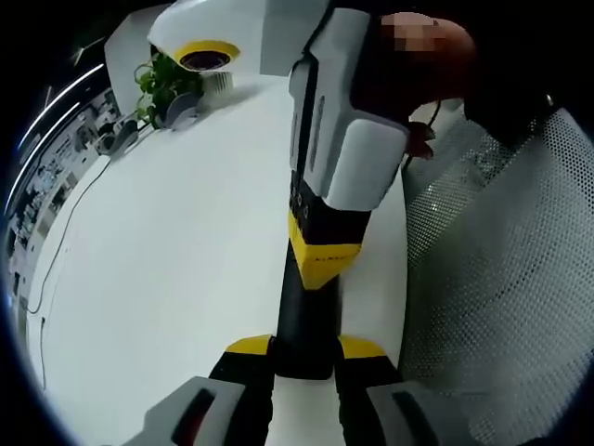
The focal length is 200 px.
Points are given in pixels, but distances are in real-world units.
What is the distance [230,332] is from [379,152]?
14.4 cm

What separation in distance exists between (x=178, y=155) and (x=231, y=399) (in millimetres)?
367

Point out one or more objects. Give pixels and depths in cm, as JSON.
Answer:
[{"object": "black remote control", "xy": [304, 321], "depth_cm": 11.3}, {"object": "white table", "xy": [176, 269], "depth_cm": 15.4}]

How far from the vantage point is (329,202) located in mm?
61

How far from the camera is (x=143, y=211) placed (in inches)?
7.90

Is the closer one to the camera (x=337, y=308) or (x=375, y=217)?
(x=337, y=308)

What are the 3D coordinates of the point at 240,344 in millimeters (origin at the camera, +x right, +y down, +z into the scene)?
(-33, 53, 84)

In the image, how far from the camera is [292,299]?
12.1cm

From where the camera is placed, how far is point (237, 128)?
30.7 cm

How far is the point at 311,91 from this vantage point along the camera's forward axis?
0.071 metres

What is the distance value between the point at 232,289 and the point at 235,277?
1.1 centimetres

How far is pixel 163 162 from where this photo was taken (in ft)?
0.881

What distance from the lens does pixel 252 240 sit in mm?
171

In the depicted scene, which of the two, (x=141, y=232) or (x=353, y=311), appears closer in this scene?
(x=353, y=311)

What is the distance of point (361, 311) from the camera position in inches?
5.29

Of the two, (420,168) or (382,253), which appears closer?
(382,253)

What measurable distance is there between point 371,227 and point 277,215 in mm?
90

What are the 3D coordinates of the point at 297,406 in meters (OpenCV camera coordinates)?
(-0.007, 0.113, 0.097)
